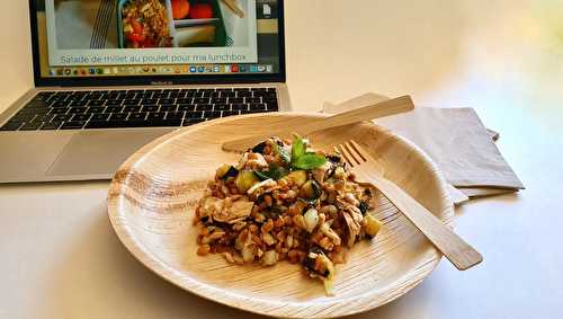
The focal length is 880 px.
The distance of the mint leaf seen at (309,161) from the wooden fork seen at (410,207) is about 0.085 m.
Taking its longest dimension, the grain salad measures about 0.137 m.
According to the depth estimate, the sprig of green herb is 0.679 m from the camera.
